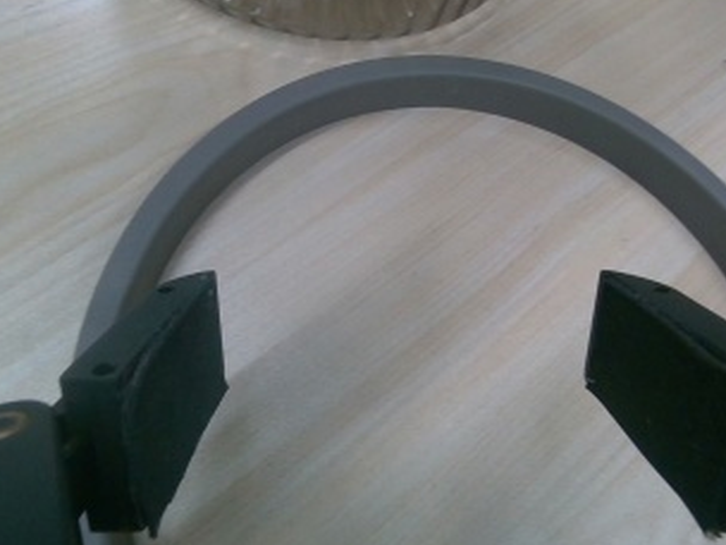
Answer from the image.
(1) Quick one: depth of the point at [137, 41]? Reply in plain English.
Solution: Along the camera's viewing axis, the point at [137, 41] is 16.2cm out.
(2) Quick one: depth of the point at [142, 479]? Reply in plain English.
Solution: Along the camera's viewing axis, the point at [142, 479] is 6.8cm out.
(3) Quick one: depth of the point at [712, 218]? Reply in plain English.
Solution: Along the camera's viewing axis, the point at [712, 218] is 17.4cm out.
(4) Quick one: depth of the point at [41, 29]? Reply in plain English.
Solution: Along the camera's viewing axis, the point at [41, 29] is 15.7cm out.
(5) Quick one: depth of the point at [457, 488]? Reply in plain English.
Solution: Along the camera's viewing axis, the point at [457, 488] is 13.3cm out.
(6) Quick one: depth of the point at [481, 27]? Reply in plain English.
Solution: Along the camera's viewing axis, the point at [481, 27] is 19.6cm out.
